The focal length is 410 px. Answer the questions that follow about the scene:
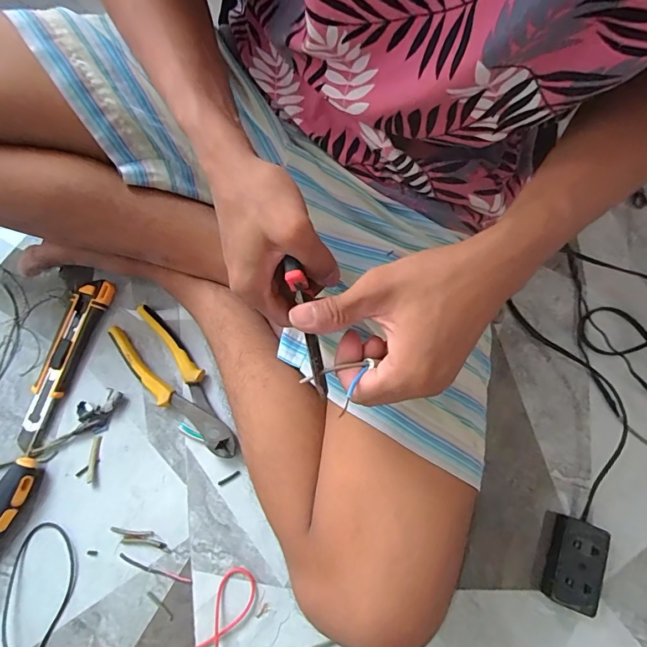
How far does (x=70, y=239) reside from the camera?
400mm

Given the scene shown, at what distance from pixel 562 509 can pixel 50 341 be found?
0.596 m

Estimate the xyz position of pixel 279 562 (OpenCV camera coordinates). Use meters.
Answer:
(-0.044, 0.240, 0.415)

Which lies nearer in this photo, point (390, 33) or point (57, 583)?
point (390, 33)

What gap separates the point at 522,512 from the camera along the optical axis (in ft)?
1.410

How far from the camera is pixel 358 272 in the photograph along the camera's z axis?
1.168 ft

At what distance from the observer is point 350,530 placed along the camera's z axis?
0.295 meters

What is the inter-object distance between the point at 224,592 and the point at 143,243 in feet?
1.161

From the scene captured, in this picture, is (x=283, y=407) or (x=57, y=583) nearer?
(x=283, y=407)

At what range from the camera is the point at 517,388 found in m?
0.460

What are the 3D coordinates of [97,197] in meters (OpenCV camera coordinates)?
(-0.207, -0.116, 0.379)

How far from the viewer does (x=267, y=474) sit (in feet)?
1.118

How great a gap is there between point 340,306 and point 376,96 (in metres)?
0.162

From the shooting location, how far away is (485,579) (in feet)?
1.346

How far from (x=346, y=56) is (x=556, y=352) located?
1.230 feet

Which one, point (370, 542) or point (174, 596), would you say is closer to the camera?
point (370, 542)

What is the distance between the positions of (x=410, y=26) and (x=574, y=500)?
458mm

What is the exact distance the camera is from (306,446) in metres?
0.340

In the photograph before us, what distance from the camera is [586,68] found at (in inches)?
8.82

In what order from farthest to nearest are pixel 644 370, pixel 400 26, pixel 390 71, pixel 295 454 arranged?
pixel 644 370 > pixel 295 454 > pixel 390 71 > pixel 400 26

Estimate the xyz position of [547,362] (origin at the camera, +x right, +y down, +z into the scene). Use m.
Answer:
(0.252, 0.044, 0.464)

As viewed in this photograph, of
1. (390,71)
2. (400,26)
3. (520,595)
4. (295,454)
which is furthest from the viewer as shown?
(520,595)

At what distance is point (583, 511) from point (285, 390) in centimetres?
33.2
